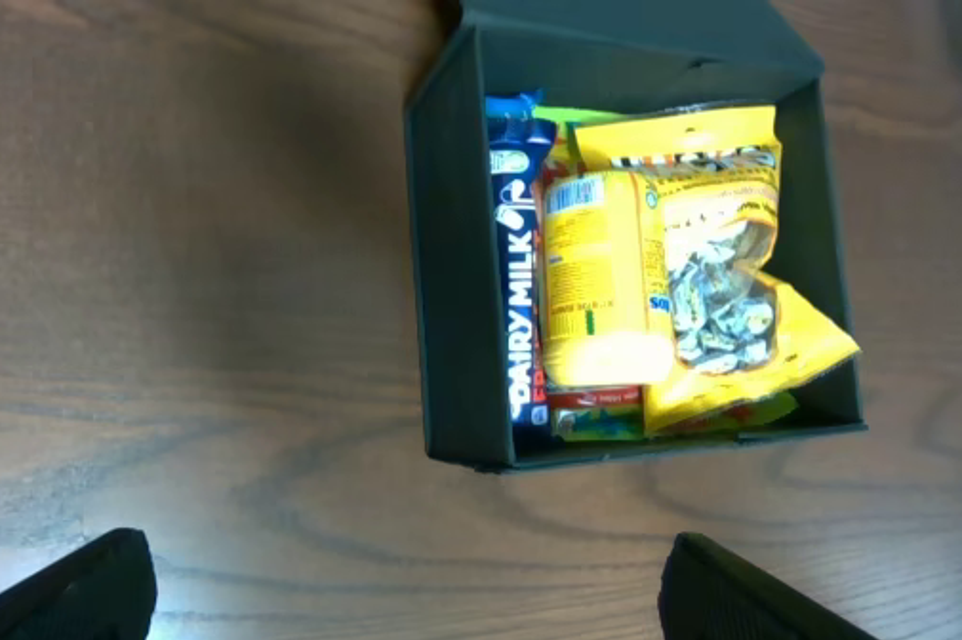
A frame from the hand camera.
**Question:** Which way, right or left, would the yellow packet seen at (761, 343) travel in the picture if someone kicked it straight at the blue packet seen at (519, 134)?
**Answer:** left

**Question:** Moving from the yellow packet seen at (761, 343) to the blue packet seen at (519, 134), does the horizontal pixel coordinate increase?
**Answer:** no

